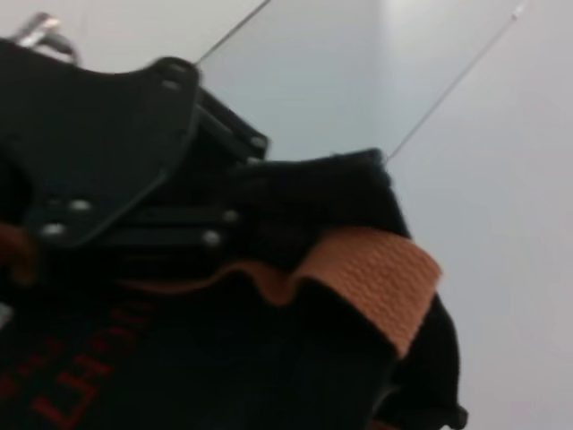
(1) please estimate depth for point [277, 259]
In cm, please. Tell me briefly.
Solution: Point [277, 259] lies at roughly 14.0 centimeters from the camera.
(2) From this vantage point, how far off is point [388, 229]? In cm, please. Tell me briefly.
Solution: The camera's distance to point [388, 229] comes out to 12.9 centimeters.
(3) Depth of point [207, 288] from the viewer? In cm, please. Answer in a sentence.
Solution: Seen from the camera, point [207, 288] lies at a depth of 14.1 centimeters.
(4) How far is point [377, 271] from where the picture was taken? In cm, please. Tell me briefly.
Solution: Point [377, 271] appears at a camera distance of 12.2 centimeters.
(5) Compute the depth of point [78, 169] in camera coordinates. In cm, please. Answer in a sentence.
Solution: From the viewpoint of this photo, point [78, 169] is 13.0 centimeters away.
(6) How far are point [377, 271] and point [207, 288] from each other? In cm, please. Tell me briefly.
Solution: The distance from point [377, 271] to point [207, 288] is 4.6 centimeters.
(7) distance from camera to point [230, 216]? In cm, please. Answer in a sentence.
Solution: From where the picture was taken, point [230, 216] is about 13.7 centimeters away.
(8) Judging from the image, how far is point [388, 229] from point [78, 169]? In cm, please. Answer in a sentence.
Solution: In the real scene, point [388, 229] and point [78, 169] are separated by 7.5 centimeters, point to point.
